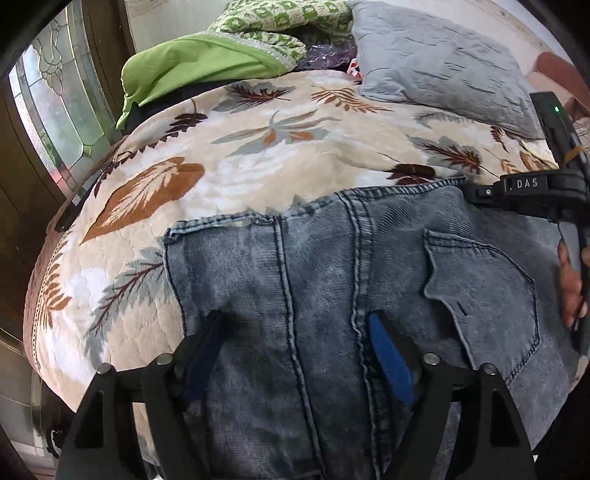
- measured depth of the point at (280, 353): 9.2cm.
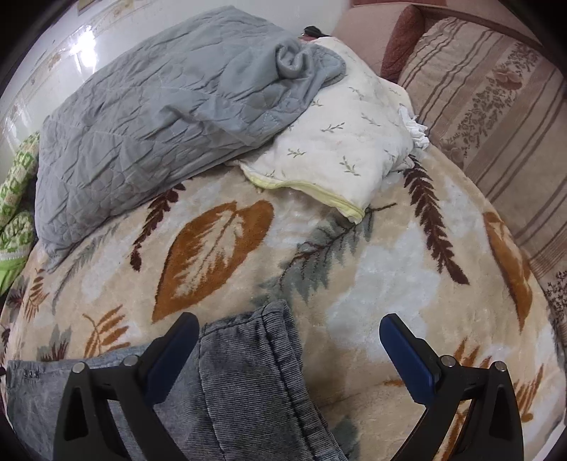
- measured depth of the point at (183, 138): 22.5cm.
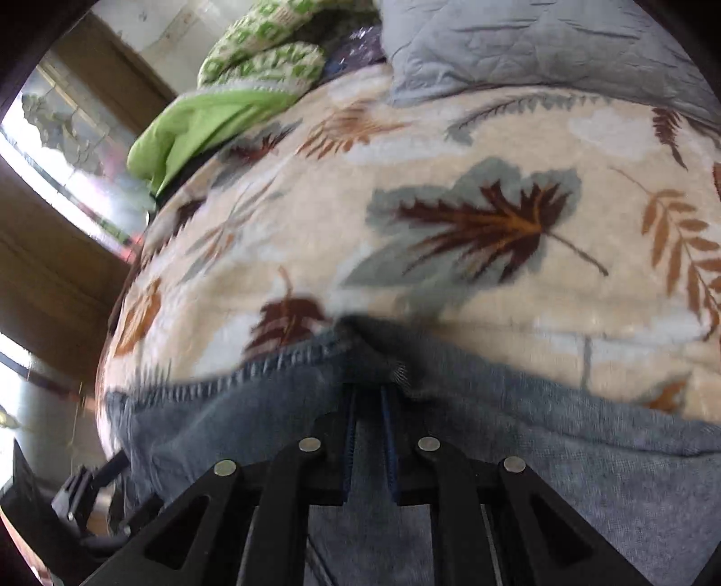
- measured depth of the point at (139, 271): 36.6cm.
